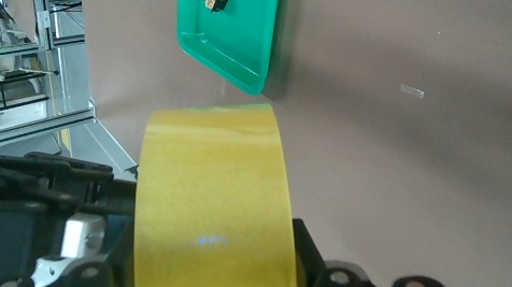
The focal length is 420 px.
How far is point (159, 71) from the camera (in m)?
1.029
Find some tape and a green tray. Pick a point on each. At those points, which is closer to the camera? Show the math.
Tape: pixel (215, 250), depth: about 12.7 cm
Green tray: pixel (231, 39), depth: about 75.7 cm
Compare the depths: 12.7 < 75.7
Answer: tape
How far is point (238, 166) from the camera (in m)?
0.140
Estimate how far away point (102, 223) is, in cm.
19.7
